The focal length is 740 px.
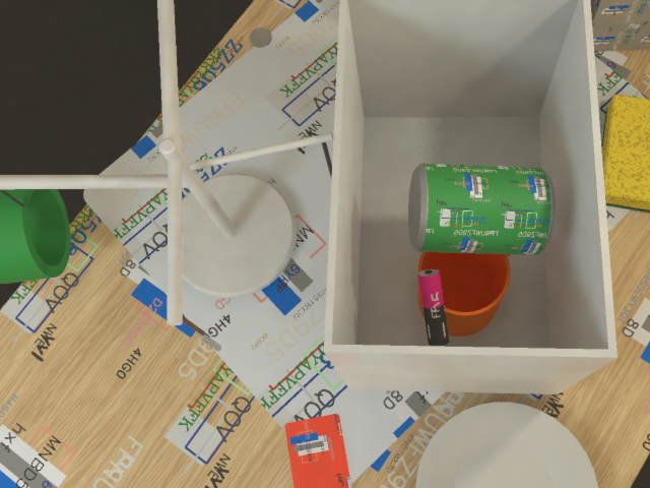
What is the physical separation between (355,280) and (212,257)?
0.509 feet

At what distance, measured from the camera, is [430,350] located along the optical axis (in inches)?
20.02

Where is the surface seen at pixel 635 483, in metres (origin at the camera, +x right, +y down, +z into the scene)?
(0.594, 0.458, 1.392)

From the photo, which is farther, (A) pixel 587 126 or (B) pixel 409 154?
(B) pixel 409 154

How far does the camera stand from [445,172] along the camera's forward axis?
596mm

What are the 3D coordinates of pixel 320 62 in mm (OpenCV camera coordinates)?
(-5, -206, 841)

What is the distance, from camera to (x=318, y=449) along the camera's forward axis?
710 mm

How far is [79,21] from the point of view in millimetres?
1865

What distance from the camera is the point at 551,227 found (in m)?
0.591

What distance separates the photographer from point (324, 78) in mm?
834

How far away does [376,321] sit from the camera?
2.425 feet

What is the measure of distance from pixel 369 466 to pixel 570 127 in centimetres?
36.1

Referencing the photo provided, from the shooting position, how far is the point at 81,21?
186.5 cm

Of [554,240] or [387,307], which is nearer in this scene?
[554,240]

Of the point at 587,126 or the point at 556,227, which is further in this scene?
the point at 556,227

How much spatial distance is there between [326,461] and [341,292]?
0.209m

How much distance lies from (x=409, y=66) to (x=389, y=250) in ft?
0.608
